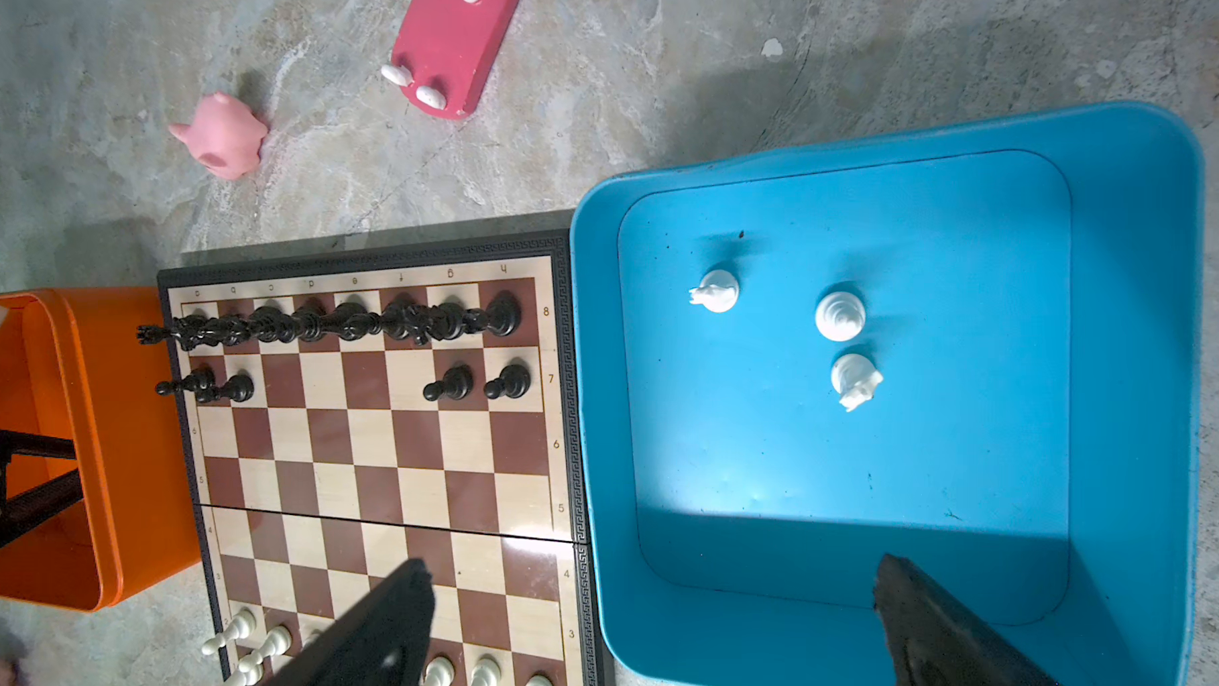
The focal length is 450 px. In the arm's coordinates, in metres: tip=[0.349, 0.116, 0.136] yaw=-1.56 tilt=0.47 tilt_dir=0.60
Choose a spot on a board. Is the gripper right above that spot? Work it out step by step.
Board: pixel (346, 477)
Spot straight below the gripper: (718, 418)
Gap right in the image ≈ -0.213 m
Gap up in the image ≈ -0.046 m
Image right, in the arm's axes = (cos(yaw), sin(yaw)) = (cos(-1.56), sin(-1.56)) = (0.011, -1.000)
Image up, in the arm's axes = (-sin(yaw), cos(yaw)) = (1.000, 0.011)
Move = gap right × image right + gap up × image up = -0.213 × (0.011, -1.000) + (-0.046) × (1.000, 0.011) = (-0.048, 0.212) m
Goal = tip + move = (0.349, 0.116) + (-0.048, 0.212) = (0.301, 0.328) m
Distance to move = √((-0.048)² + 0.212²) = 0.217 m
Lined up (within 0.02 m)? 0.217 ≥ 0.02, so no
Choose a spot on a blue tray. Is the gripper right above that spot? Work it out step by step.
Blue tray: pixel (1012, 237)
Spot straight below the gripper: (718, 418)
Gap right in the image ≈ 0.114 m
Gap up in the image ≈ 0.076 m
Image right, in the arm's axes = (cos(yaw), sin(yaw)) = (cos(-1.56), sin(-1.56)) = (0.011, -1.000)
Image up, in the arm's axes = (-sin(yaw), cos(yaw)) = (1.000, 0.011)
Move = gap right × image right + gap up × image up = 0.114 × (0.011, -1.000) + 0.076 × (1.000, 0.011) = (0.077, -0.113) m
Goal = tip + move = (0.349, 0.116) + (0.077, -0.113) = (0.426, 0.003) m
Distance to move = √(0.077² + (-0.113)²) = 0.137 m
Lined up (within 0.02 m)? 0.137 ≥ 0.02, so no
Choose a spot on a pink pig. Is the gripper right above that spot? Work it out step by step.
Pink pig: pixel (225, 134)
Spot straight below the gripper: (718, 418)
Gap right in the image ≈ -0.273 m
Gap up in the image ≈ 0.136 m
Image right, in the arm's axes = (cos(yaw), sin(yaw)) = (cos(-1.56), sin(-1.56)) = (0.011, -1.000)
Image up, in the arm's axes = (-sin(yaw), cos(yaw)) = (1.000, 0.011)
Move = gap right × image right + gap up × image up = -0.273 × (0.011, -1.000) + 0.136 × (1.000, 0.011) = (0.133, 0.274) m
Goal = tip + move = (0.349, 0.116) + (0.133, 0.274) = (0.482, 0.390) m
Distance to move = √(0.133² + 0.274²) = 0.305 m
Lined up (within 0.02 m)? 0.305 ≥ 0.02, so no
